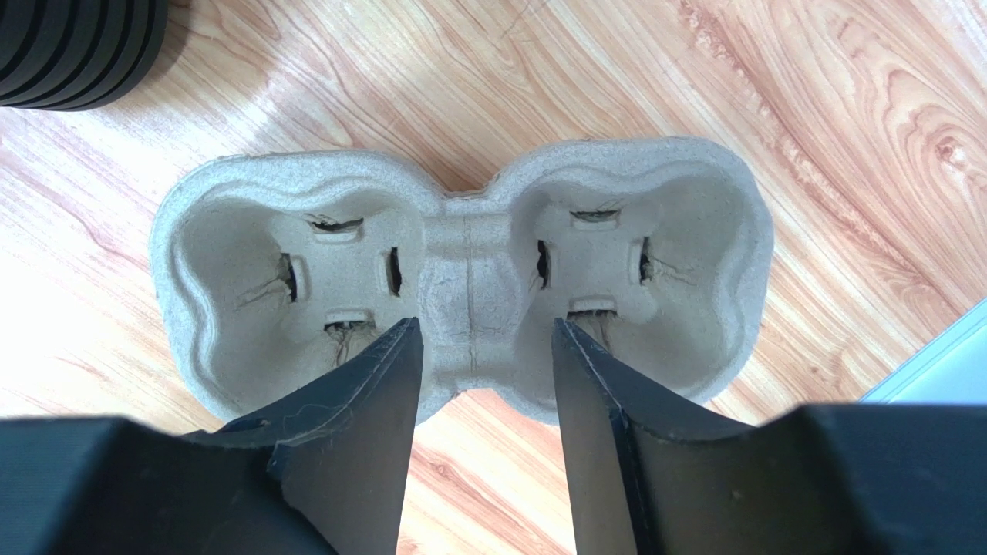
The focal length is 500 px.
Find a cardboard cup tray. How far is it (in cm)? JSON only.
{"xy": [469, 249], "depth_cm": 16.7}
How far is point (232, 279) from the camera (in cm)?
18.7
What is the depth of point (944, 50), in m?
0.22
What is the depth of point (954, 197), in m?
0.24
